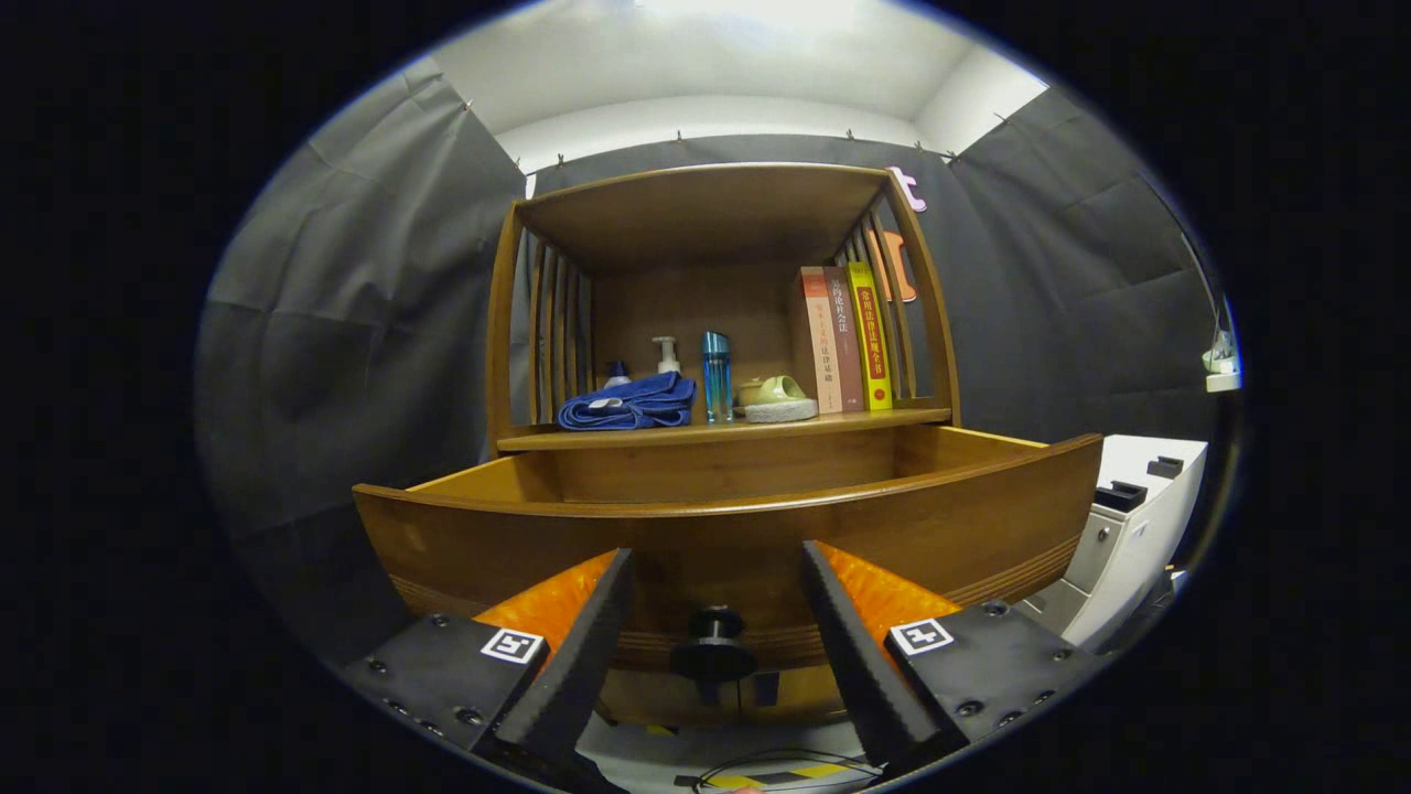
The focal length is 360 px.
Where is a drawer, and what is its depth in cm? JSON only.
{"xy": [728, 518], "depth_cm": 14.8}
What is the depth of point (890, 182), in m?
0.385
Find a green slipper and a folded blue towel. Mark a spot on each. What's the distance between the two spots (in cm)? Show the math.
Green slipper: pixel (779, 398), depth ≈ 41.8 cm
Folded blue towel: pixel (627, 404), depth ≈ 49.7 cm
Gap in the image plane ≈ 19.9 cm
Depth gap = 49.7 − 41.8 = 7.9 cm
Straight-line distance = √(gap in the image plane² + depth gap²) = √(19.9² + 7.9²) = 21.4 cm
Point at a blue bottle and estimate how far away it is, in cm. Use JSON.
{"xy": [715, 376], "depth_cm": 69.9}
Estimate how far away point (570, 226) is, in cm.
50.1
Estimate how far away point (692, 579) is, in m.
0.149
